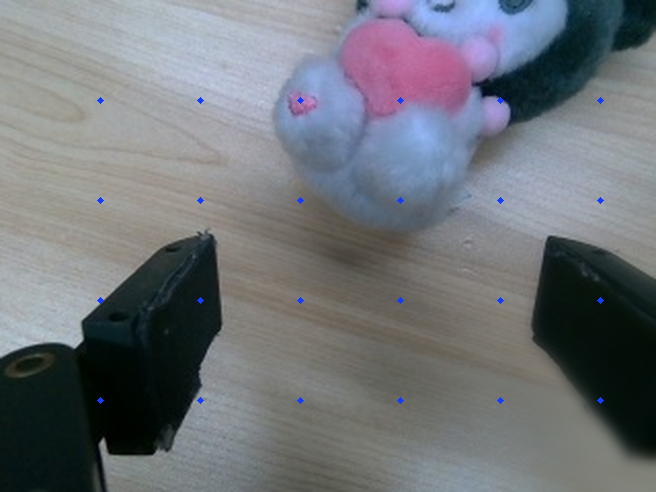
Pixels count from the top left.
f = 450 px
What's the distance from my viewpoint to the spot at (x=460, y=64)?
~101mm
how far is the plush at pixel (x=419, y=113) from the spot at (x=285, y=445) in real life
~104mm
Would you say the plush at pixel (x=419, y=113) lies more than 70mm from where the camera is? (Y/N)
Y
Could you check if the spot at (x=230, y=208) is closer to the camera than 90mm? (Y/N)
N
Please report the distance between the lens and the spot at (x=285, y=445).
~136mm
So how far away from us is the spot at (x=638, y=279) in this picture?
~75mm
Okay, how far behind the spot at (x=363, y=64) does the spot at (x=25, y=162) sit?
~46mm
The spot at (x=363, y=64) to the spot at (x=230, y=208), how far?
~67mm
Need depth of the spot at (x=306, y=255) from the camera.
~144mm
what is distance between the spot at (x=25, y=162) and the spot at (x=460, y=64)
~138mm
